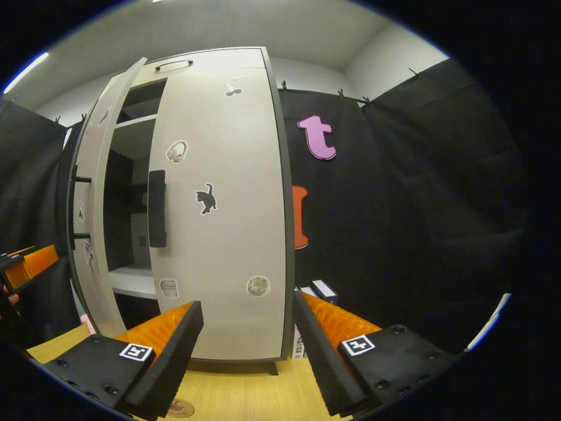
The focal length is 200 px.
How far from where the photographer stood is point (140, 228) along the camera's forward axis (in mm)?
623

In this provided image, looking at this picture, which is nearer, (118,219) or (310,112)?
(118,219)

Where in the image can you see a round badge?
(182,409)

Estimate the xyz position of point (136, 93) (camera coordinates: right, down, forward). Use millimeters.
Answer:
(-415, -435, 365)

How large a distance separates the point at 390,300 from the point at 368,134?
1055mm

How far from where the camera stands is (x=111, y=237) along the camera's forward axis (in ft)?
1.504

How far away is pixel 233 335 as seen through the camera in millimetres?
305

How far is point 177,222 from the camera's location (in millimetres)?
302

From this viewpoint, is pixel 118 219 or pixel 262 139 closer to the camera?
pixel 262 139

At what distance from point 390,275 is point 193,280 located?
3.301 ft

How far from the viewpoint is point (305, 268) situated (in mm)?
859

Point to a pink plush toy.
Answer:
[86,321]

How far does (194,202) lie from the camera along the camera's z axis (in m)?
0.312

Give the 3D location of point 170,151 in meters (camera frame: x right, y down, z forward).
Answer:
(-0.204, -0.132, 0.308)

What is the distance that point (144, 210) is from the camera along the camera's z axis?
0.633m

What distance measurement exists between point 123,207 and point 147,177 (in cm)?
17.5

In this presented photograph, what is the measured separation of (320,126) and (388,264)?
0.899m

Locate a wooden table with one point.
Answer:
(246,397)

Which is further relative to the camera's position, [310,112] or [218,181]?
[310,112]

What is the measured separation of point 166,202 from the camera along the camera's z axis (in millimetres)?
300

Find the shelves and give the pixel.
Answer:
[132,280]
